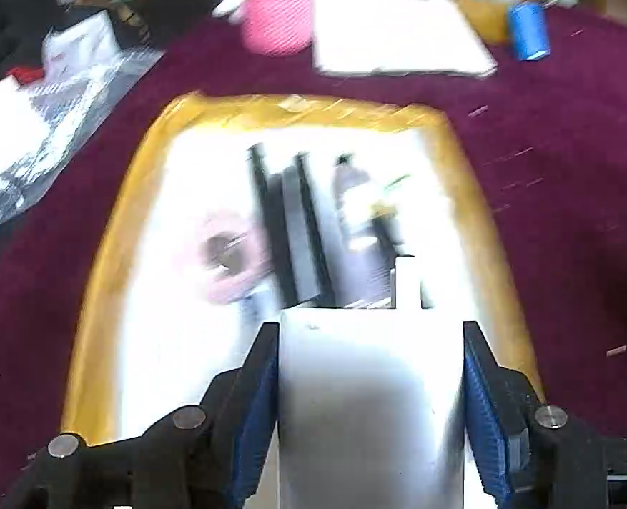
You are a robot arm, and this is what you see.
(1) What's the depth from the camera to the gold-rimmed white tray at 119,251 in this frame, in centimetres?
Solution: ~20.8 centimeters
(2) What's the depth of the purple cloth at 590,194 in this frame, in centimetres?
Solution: ~28.1 centimeters
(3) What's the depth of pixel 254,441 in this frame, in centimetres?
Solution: ~8.3 centimeters
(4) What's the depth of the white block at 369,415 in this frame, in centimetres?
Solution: ~9.3 centimeters
